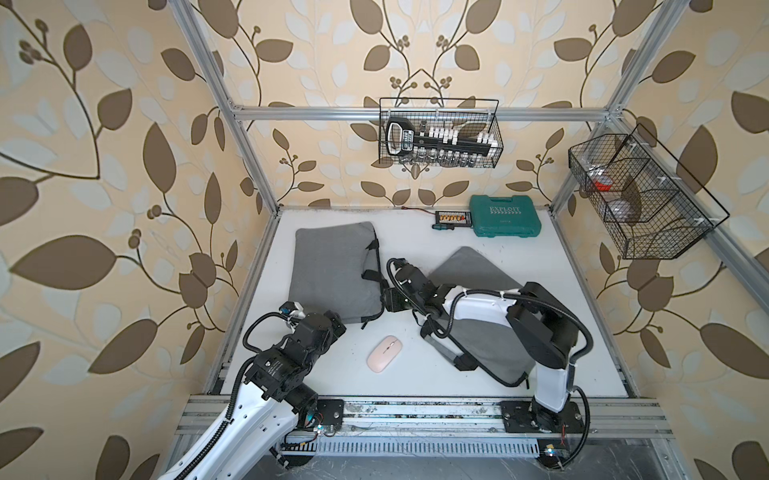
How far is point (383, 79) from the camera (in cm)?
87.1
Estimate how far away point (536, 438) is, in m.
0.724
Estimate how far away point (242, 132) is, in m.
0.991
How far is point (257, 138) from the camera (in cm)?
102.8
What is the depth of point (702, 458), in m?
0.666
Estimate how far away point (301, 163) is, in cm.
110.1
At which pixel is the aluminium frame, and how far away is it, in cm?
(758, 286), 53.5 cm
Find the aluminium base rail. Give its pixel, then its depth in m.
(365, 419), 0.761 m
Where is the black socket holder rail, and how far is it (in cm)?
(401, 139), 86.8 cm
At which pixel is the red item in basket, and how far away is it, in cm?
(602, 183), 82.4 cm
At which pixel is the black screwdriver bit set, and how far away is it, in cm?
(444, 220), 117.3 cm
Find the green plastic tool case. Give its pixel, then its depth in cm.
(517, 216), 114.3 cm
